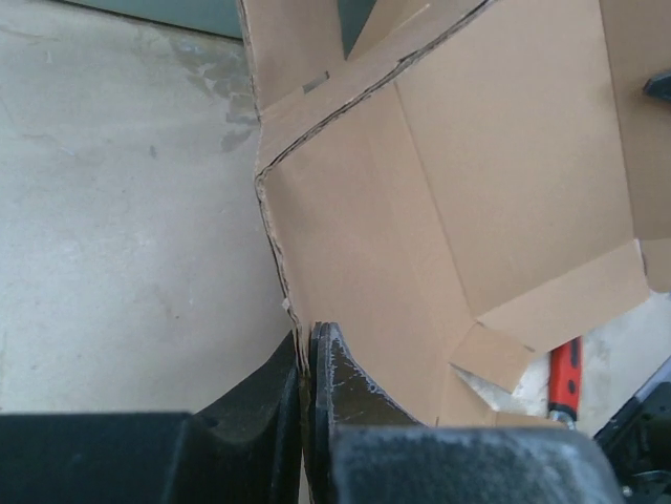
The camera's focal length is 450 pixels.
<question>How far are the point at [501, 424] and the point at [429, 81] from each other in millimetres? Answer in a sentence.</question>
<answer>It comes to 289 mm.</answer>
<question>Could you estimate how much farther the point at [640, 144] is from the camera than the point at [50, 38] in millimetres? Answer in a sentence.</question>
<answer>My estimate is 62 mm.</answer>
<question>How much further away from here is the point at [501, 424] than the point at [188, 264] in millimetres? Answer in a sentence.</question>
<answer>That's about 74 mm.</answer>
<question>Quick one: depth of the point at [429, 81] in millimetres? Tell me briefly.</question>
<answer>About 336 mm.</answer>
<question>I'm trying to tell which is farther from the camera, the point at [268, 252] or the point at [79, 317]. Answer in a sentence.</question>
<answer>I'd go with the point at [268, 252].</answer>
<question>distance the point at [79, 317] and the point at [268, 252]
Measure in millimetres. Answer in a sentence.</question>
<answer>They're about 132 mm apart.</answer>
